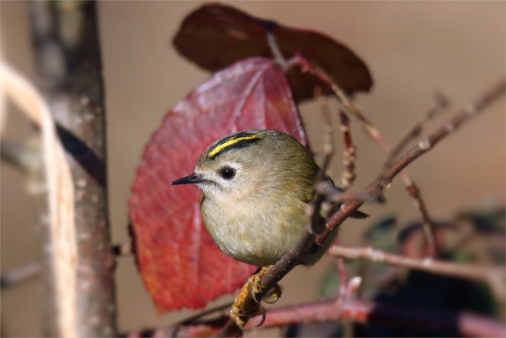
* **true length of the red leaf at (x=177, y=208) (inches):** 3.0
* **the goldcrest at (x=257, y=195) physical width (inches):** 1.6
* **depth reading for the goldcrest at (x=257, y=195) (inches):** 11.1
